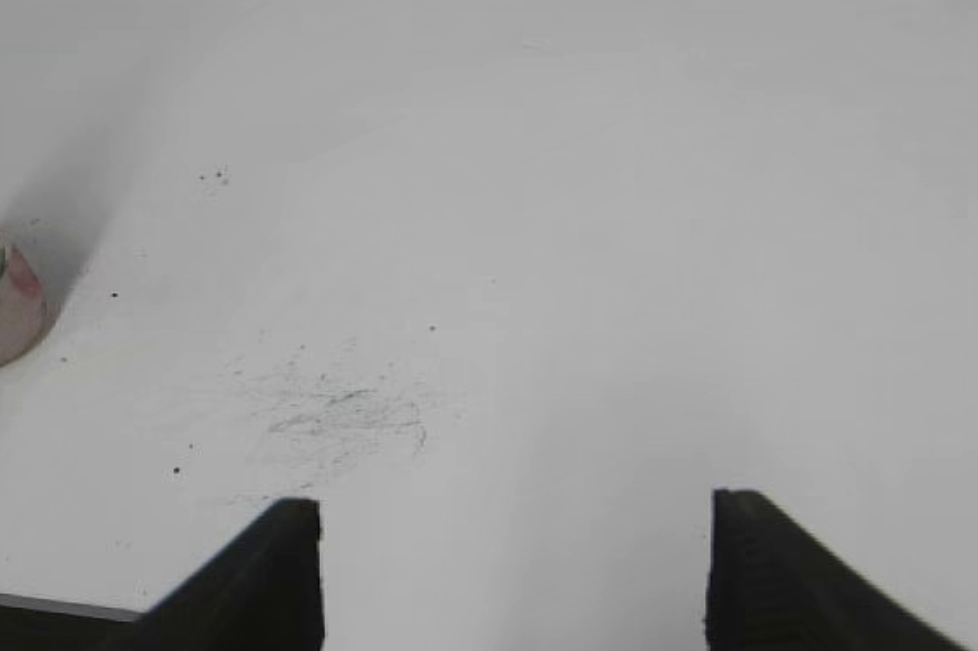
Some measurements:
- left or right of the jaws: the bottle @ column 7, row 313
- Left.
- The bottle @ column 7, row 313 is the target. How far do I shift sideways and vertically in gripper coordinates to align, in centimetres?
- Left: 23.6 centimetres and down: 6.6 centimetres.
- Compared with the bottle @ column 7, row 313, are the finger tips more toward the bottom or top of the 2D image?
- Bottom.
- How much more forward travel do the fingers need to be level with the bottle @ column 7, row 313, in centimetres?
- 29.0 centimetres.
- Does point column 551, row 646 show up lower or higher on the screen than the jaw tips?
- Lower.
